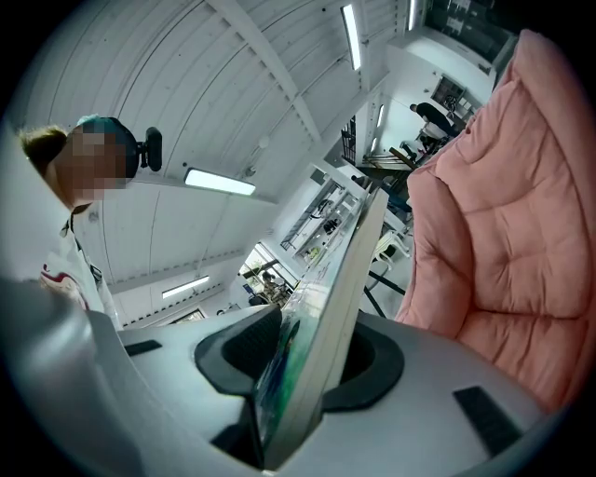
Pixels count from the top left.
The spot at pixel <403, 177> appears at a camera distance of 3.8m.
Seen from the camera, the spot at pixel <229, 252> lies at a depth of 3.8m.
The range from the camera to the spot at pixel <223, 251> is 3.5m.
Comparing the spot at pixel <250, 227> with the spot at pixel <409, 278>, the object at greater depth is the spot at pixel <250, 227>.
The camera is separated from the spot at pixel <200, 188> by 1.7m.
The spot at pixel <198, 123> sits 1.2m from the camera.
